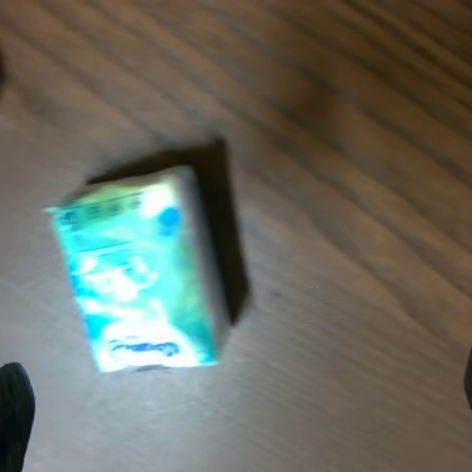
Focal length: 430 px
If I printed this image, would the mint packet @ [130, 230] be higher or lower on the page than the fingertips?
In the image, the mint packet @ [130, 230] appears higher than the fingertips.
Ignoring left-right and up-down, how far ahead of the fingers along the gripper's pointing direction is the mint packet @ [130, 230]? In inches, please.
About 2.2 inches along the axis.
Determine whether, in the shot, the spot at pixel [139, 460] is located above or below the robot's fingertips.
The spot at pixel [139, 460] appears below the robot's fingertips in the shot.
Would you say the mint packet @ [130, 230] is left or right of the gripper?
Left, judging by the image.
